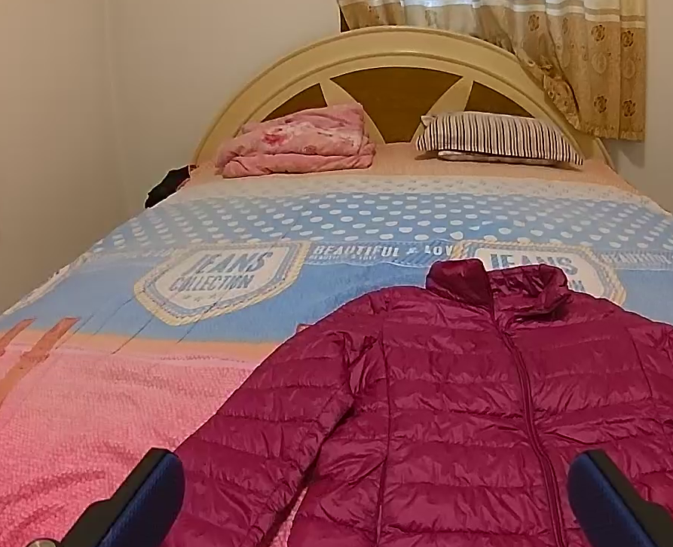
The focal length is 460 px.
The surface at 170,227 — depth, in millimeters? 1166 millimeters
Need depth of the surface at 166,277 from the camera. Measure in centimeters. 85.9 centimeters
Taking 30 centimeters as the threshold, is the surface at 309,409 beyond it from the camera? Yes
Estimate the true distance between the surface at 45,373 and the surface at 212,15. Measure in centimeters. 194.0 centimeters
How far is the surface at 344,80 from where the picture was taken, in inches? 75.4 inches
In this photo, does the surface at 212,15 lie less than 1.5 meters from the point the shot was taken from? No
